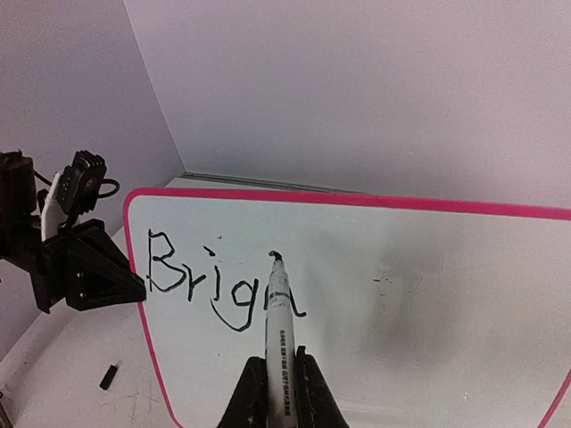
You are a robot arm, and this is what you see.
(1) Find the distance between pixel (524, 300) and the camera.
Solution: 5.0 in
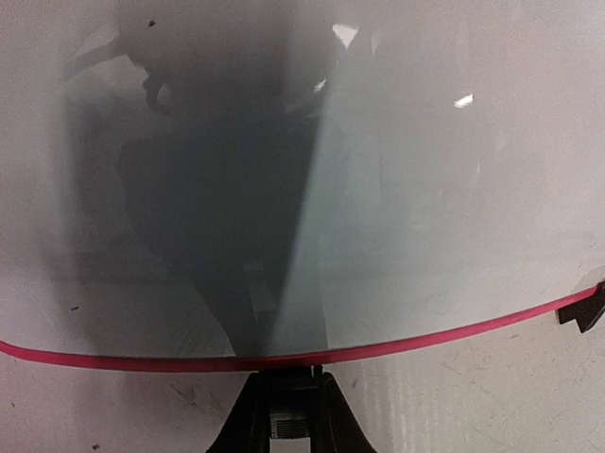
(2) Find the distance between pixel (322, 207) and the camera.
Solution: 4.3 in
